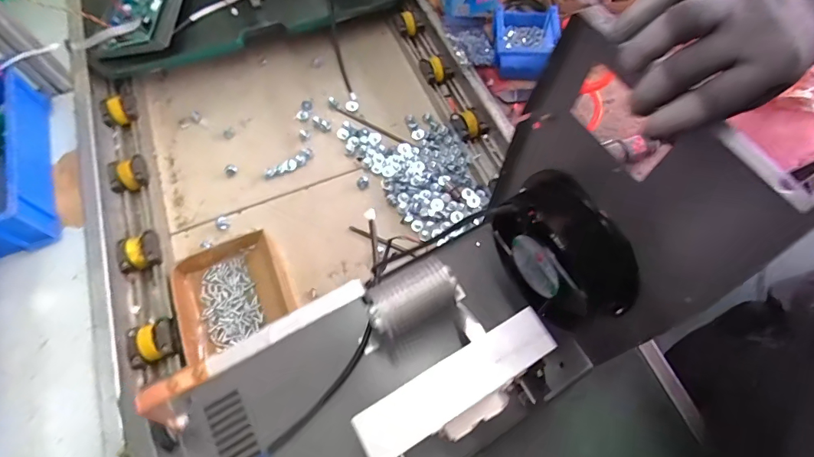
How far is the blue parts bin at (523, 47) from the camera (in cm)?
78.8
